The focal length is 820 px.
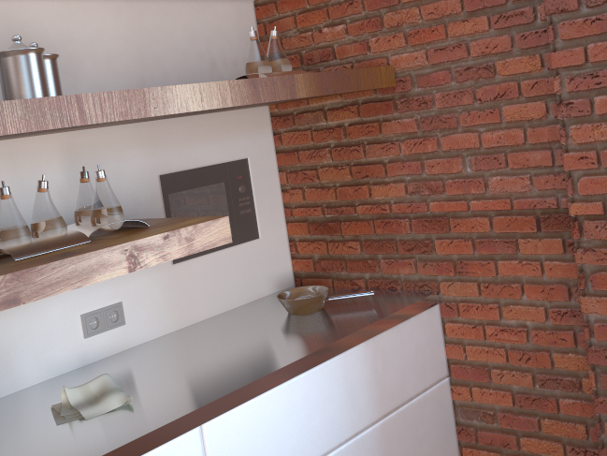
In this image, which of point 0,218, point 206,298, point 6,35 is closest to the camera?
point 0,218

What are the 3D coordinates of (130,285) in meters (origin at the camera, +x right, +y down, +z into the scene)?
(-0.60, 0.20, 2.91)

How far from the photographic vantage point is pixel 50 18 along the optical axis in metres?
2.67

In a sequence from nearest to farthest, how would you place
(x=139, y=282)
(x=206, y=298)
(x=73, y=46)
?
(x=73, y=46) → (x=139, y=282) → (x=206, y=298)

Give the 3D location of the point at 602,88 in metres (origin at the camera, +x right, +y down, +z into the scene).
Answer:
(0.88, -0.41, 2.37)

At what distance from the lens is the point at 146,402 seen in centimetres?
231

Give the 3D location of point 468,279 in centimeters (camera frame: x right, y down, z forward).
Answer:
(59, 18, 297)

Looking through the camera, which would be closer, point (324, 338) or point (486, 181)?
point (324, 338)

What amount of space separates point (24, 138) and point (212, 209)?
818 millimetres

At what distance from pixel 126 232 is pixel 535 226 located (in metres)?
1.34

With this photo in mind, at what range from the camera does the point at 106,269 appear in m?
2.06

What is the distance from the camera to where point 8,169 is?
2569mm

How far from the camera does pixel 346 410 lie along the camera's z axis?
2.65 metres

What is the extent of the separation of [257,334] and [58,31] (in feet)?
3.96

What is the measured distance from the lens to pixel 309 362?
2.52 meters

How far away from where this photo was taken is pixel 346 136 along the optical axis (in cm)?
320

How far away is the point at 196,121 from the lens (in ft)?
10.3

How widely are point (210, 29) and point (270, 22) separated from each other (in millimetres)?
284

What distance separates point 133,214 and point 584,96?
5.11ft

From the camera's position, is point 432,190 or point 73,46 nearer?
point 73,46

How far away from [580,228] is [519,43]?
0.63 m

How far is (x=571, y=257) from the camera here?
269 centimetres

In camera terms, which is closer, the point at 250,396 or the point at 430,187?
the point at 250,396
